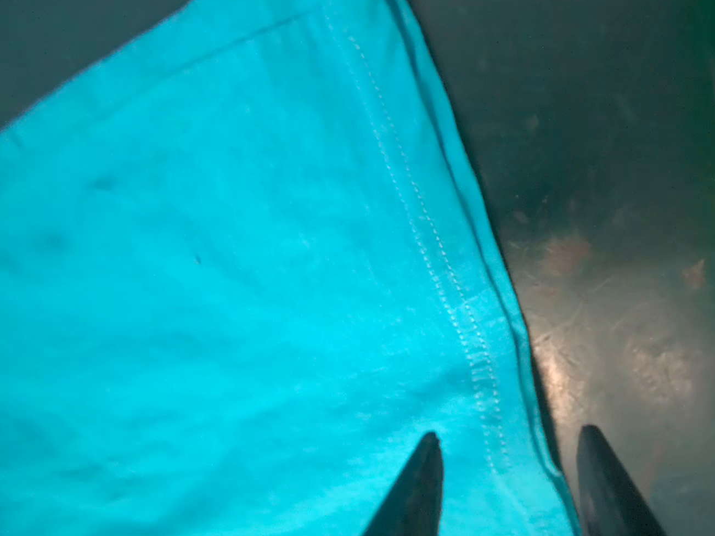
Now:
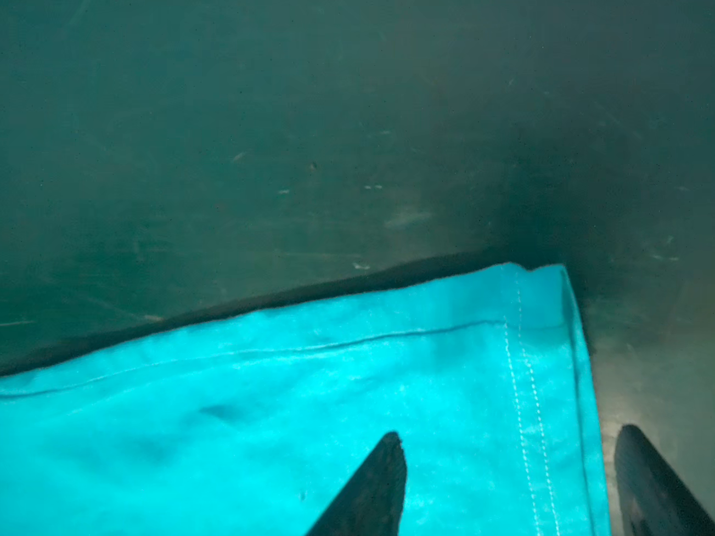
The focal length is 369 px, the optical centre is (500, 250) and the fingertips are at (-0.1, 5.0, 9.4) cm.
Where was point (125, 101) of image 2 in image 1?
out of view
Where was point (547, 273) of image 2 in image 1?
out of view
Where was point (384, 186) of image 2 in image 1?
out of view
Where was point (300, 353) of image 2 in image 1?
[143, 93]
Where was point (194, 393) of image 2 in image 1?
[72, 171]
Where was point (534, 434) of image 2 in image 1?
[388, 134]
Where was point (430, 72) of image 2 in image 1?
out of view
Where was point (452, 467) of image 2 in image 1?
[325, 196]
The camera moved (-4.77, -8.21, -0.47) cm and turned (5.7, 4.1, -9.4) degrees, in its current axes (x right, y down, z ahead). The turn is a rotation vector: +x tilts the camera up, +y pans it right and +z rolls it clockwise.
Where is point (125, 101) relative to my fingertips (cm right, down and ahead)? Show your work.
Same point in image 1: out of view, so can't triangulate
Depth ≈ 10.6 cm
Right of the camera ≈ -10.8 cm
Down from the camera ≈ -4.0 cm
From the fingertips = (right, down, depth) − fingertips = (-10.8, -4.0, 10.6) − (-0.1, 5.0, 9.4) = (-10.7, -9.0, 1.2) cm
Between the fingers? no
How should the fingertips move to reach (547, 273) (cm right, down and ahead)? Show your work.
Same point in image 1: out of view, so can't triangulate
Depth ≈ 10.8 cm
Right of the camera = (x − centre x) × depth / focal length = (547 − 500) × 10.8 / 369 = 1.4 cm
Down from the camera = (y − centre y) × depth / focal length = (273 − 250) × 10.8 / 369 = 0.7 cm
From the fingertips = (right, down, depth) − fingertips = (1.4, 0.7, 10.8) − (-0.1, 5.0, 9.4) = (1.5, -4.3, 1.4) cm
Between the fingers? no
